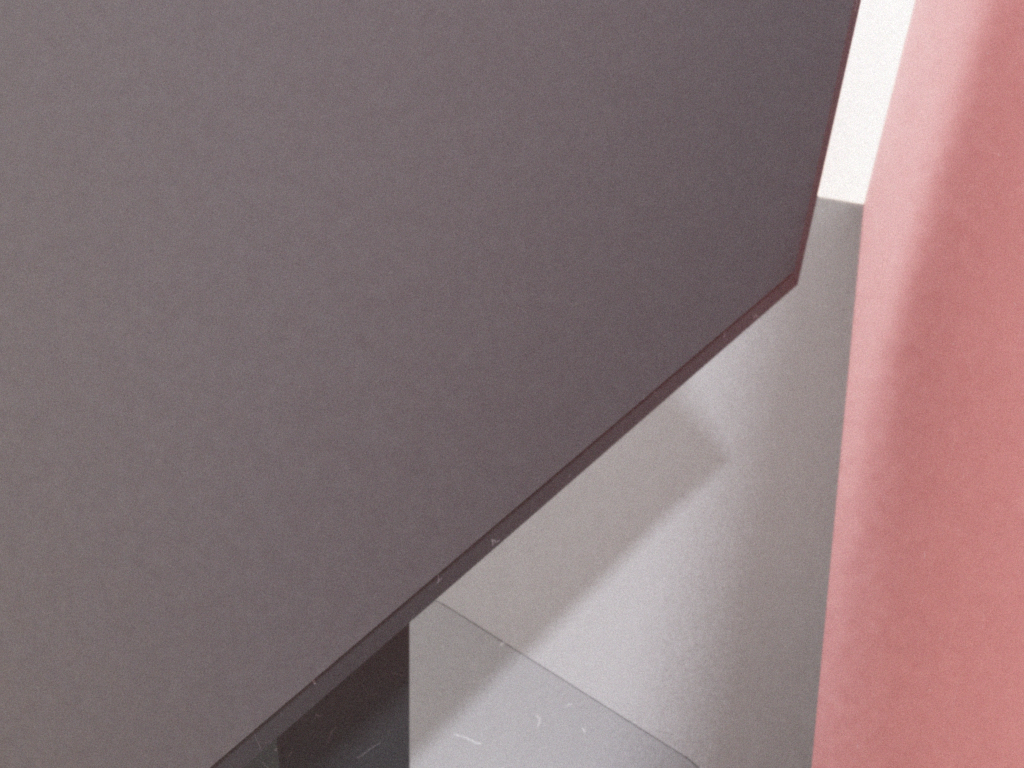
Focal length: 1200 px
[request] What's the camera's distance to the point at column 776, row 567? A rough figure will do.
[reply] The point at column 776, row 567 sits about 542mm away.
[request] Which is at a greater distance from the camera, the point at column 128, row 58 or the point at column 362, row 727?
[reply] The more distant is the point at column 362, row 727.
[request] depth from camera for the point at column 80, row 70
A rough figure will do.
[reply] Close to 184mm.
